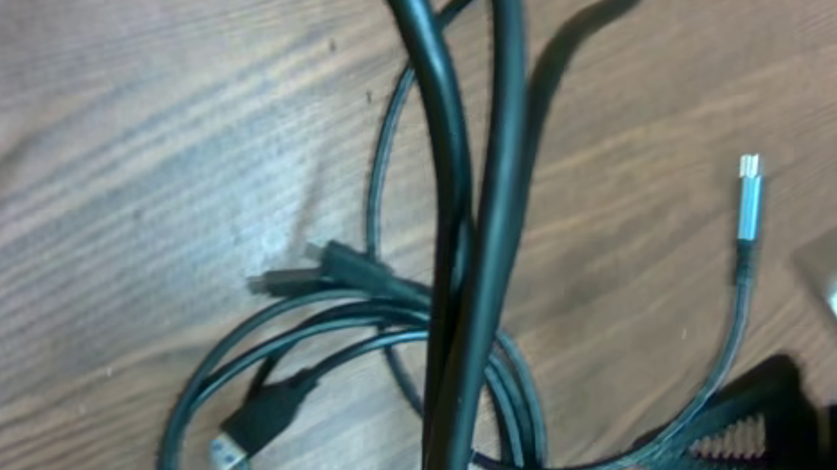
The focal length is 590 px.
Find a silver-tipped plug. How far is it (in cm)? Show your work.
Pixel: (749, 160)
Edge pixels: (749, 241), (752, 155)
Span in pixels = sqrt((752 - 749)^2 + (241 - 155)^2) = 86 px
Physical span ≈ 6.6 cm
Distance = focal length * physical span / span in pixels = 590 * 6.6 / 86 = 45.3 cm
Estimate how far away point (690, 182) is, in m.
0.410
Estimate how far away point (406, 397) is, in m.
0.322
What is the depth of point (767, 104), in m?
0.444
